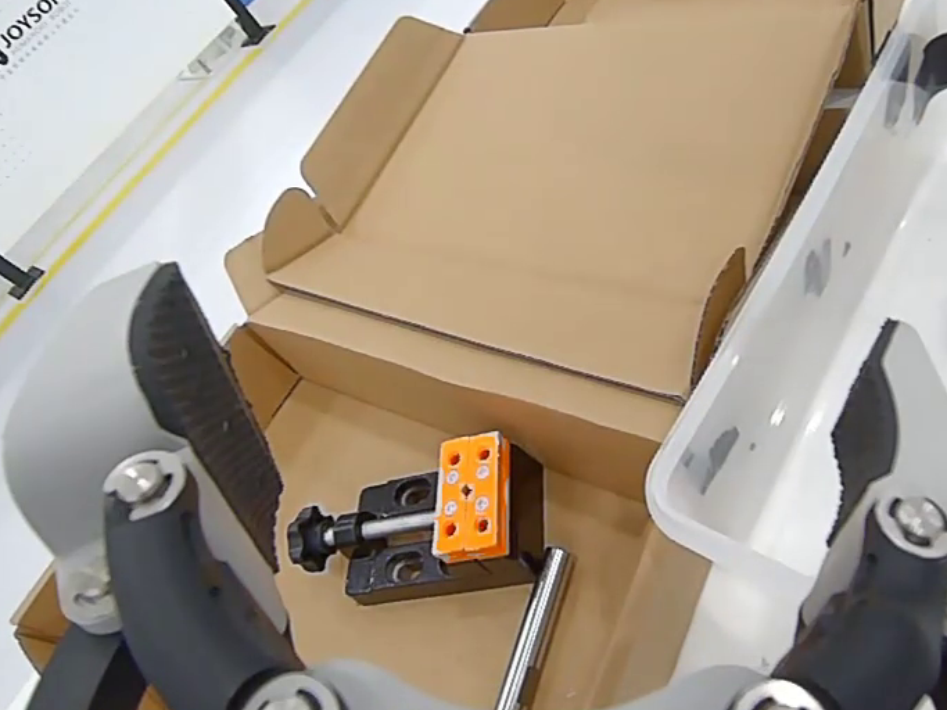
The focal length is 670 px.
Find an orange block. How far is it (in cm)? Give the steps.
Pixel: (476, 466)
Edges: (471, 436), (471, 559)
Span in the image = 559 − 436 = 123 px
True span ≈ 5.6 cm
Distance = focal length × true span ÷ span in the image = 670 × 5.6 ÷ 123 = 30.5 cm
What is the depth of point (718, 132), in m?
0.38
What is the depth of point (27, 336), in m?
2.17
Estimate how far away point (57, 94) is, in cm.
244.3
